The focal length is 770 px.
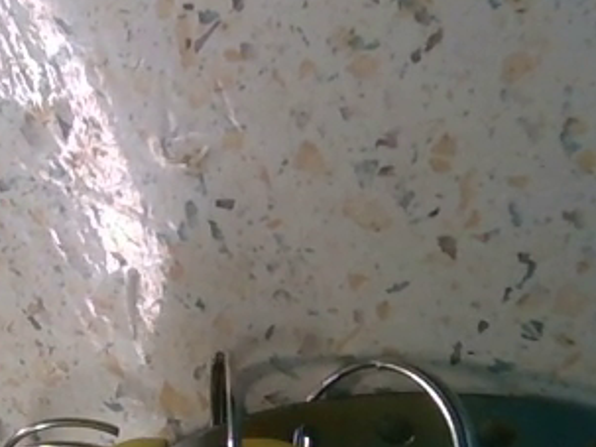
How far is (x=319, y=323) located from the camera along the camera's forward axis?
97mm

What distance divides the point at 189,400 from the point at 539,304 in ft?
0.15

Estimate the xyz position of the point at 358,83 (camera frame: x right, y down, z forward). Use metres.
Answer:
(0.007, -0.016, 0.088)

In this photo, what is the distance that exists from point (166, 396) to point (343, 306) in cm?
2.8

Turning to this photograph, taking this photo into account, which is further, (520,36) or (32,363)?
(32,363)

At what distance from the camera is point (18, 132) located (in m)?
0.10

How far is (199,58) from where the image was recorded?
0.294 feet

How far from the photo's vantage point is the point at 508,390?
9.7 centimetres

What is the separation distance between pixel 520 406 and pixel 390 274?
0.02m

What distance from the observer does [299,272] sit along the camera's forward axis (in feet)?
0.31

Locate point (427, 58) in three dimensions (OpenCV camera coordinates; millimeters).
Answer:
(14, -18, 87)

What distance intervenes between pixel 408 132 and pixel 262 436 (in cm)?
4.3

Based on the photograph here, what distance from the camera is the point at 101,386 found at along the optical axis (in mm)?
105

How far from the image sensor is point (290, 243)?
0.10 meters

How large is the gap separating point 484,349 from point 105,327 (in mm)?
48

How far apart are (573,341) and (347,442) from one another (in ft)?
0.10

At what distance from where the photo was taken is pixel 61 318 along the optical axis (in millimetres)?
102

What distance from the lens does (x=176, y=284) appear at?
0.10 m

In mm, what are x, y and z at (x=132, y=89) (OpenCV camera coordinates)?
(-20, -16, 92)
